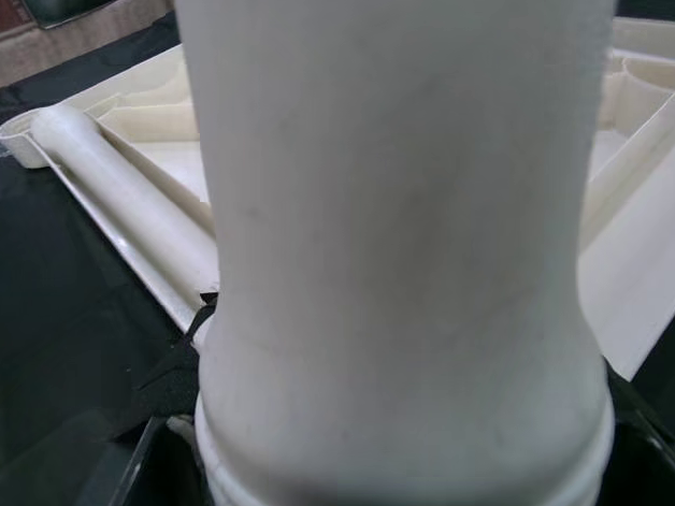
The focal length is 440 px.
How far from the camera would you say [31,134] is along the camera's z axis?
1.260 feet

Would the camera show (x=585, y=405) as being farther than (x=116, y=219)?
No

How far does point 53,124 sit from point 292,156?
0.40 meters

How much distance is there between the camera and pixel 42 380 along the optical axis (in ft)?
0.71

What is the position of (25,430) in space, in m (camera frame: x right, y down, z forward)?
(-0.141, 0.080, 0.198)

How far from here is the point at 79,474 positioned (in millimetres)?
177

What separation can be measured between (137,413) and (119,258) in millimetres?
238

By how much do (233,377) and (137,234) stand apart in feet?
0.80

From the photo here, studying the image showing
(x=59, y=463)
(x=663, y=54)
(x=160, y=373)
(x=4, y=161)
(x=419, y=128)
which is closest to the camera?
(x=419, y=128)

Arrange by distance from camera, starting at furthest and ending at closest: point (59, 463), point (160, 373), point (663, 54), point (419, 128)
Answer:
point (663, 54), point (59, 463), point (160, 373), point (419, 128)

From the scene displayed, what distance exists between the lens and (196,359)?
72 millimetres

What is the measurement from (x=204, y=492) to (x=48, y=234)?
1.032 feet

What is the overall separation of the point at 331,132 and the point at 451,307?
27mm

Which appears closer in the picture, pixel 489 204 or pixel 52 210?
pixel 489 204

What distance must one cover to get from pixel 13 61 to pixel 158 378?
3.558 ft

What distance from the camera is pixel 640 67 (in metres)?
0.26

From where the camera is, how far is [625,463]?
63mm

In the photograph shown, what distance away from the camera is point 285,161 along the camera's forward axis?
51mm

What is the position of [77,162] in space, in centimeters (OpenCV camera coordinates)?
(-19.9, -6.9, 33.5)

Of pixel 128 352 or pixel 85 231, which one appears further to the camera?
pixel 85 231

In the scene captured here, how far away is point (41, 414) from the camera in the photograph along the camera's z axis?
203 millimetres

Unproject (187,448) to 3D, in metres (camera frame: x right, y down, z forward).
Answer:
(-0.022, 0.028, 0.063)

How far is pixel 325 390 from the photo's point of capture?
0.189ft
